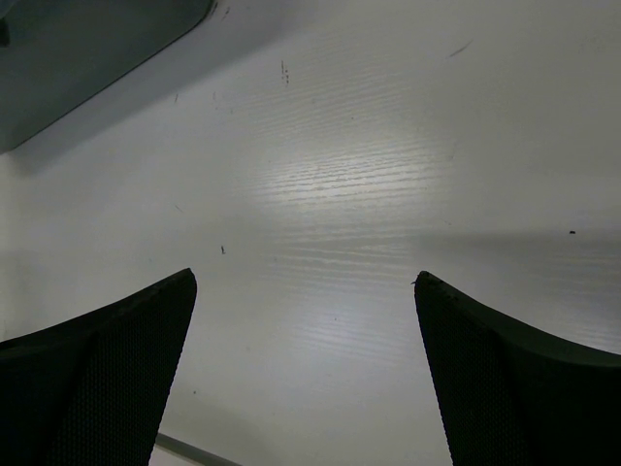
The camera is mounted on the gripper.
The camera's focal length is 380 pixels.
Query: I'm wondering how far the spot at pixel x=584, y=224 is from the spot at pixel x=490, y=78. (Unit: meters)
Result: From the spot at pixel x=490, y=78 to the spot at pixel x=584, y=224 it is 0.092 m.
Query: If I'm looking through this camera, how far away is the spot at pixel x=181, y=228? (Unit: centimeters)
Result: The distance from the camera to the spot at pixel x=181, y=228 is 35.6 cm.
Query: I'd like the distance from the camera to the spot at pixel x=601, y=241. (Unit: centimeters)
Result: The camera sees the spot at pixel x=601, y=241 at a depth of 19.1 cm.
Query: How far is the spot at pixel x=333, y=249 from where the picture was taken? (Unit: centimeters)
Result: The spot at pixel x=333, y=249 appears at a camera distance of 27.4 cm.
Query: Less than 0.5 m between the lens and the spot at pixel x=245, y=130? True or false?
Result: True
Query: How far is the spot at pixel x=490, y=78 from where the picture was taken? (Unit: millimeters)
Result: The spot at pixel x=490, y=78 appears at a camera distance of 207 mm.
